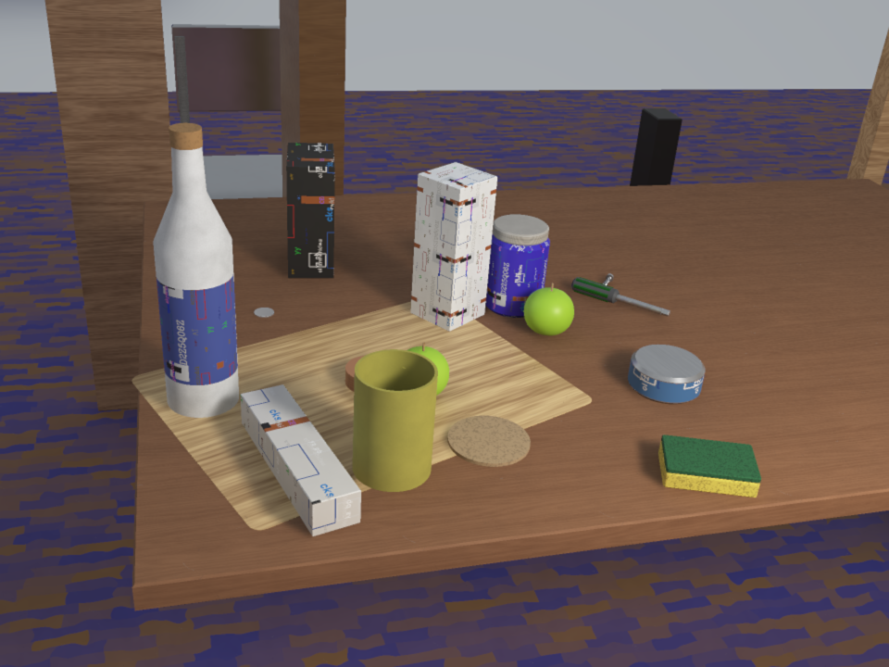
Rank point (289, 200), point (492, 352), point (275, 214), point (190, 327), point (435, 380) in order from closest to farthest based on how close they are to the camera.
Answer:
point (435, 380) < point (190, 327) < point (492, 352) < point (289, 200) < point (275, 214)

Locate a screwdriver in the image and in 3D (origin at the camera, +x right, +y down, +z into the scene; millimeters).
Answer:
(610, 295), at (226, -52, 1305)

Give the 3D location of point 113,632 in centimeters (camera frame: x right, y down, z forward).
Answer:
(-64.2, 57.9, 186.4)

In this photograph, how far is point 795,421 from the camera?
1084mm

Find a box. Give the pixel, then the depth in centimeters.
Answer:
(452, 245), 116.1 centimeters

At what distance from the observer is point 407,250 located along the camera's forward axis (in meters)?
1.428

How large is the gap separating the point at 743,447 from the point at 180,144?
0.632 meters

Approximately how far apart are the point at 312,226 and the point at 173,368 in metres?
0.361

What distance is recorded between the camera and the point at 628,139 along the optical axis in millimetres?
4953

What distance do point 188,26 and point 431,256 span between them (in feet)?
6.132

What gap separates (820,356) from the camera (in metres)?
1.222

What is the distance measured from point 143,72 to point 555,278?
1228 millimetres

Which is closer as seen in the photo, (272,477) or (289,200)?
(272,477)

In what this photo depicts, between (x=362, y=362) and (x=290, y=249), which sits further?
(x=290, y=249)

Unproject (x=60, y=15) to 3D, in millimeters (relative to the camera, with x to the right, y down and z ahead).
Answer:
(-813, -674, 2036)

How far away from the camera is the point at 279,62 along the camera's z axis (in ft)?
9.329

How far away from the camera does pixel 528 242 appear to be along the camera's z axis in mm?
1206

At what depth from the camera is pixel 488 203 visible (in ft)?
3.858

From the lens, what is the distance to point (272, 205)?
61.06 inches
